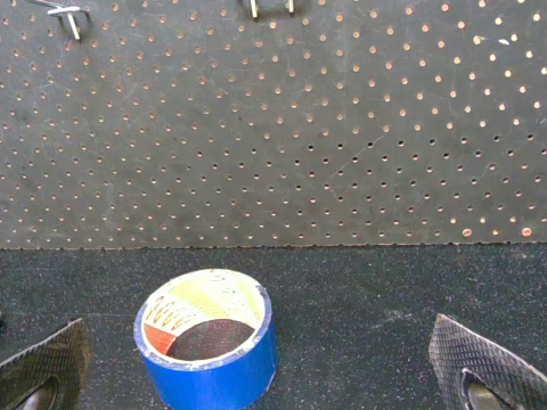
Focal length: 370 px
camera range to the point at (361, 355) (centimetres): 26.2
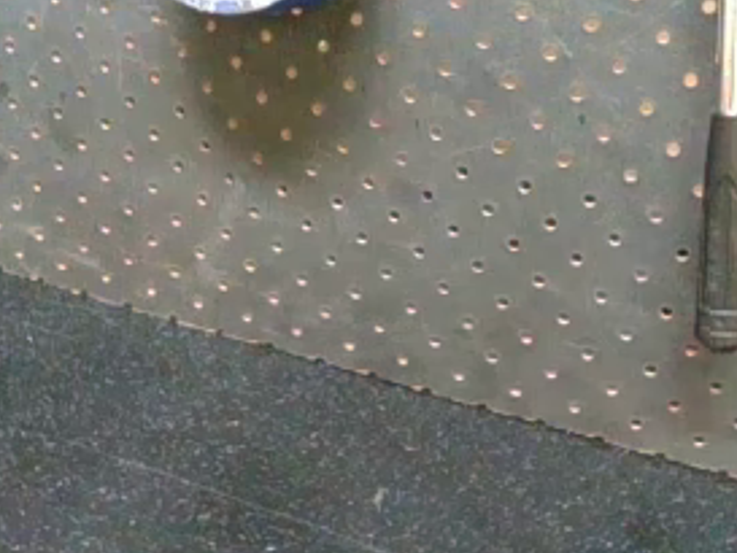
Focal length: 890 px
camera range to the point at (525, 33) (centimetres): 32.4
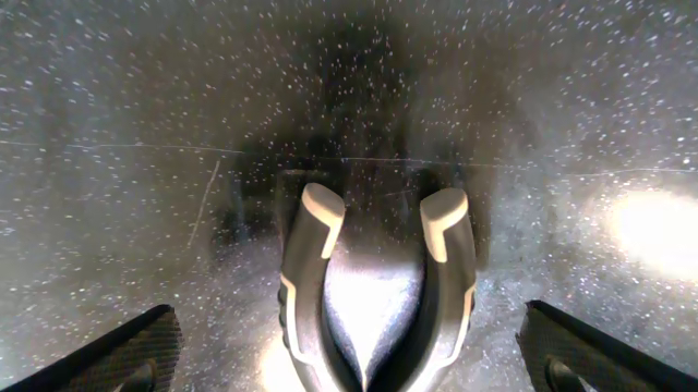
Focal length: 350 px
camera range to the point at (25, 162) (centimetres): 9.8
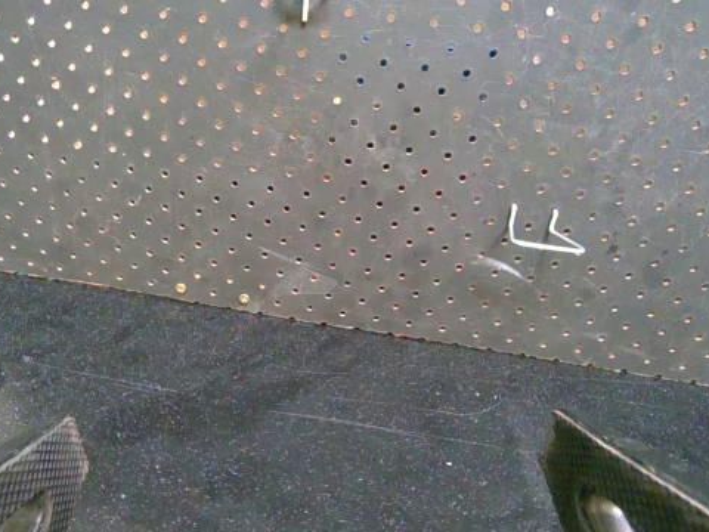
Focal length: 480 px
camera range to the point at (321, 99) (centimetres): 31.2
